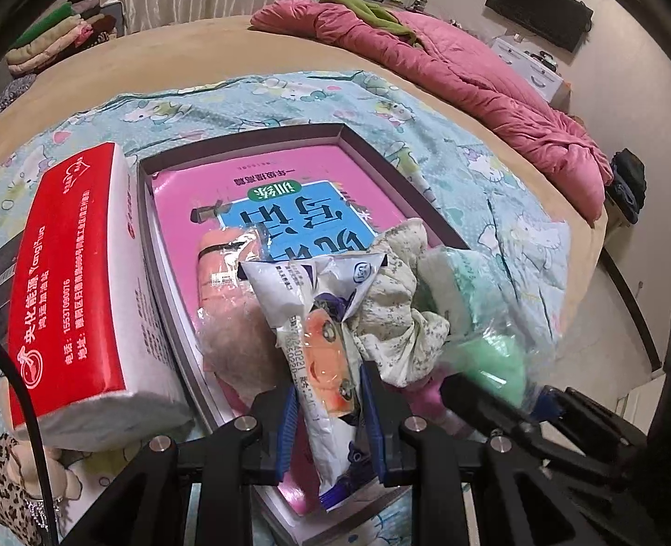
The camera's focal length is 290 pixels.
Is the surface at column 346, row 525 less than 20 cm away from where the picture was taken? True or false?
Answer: True.
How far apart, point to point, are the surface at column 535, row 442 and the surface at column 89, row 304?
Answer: 17.6 cm.
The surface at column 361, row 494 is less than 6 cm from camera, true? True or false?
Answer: False.
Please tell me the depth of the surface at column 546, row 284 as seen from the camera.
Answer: 27.2 cm.
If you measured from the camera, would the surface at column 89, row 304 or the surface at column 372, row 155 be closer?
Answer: The surface at column 89, row 304.
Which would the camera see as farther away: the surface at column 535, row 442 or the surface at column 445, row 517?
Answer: The surface at column 535, row 442.
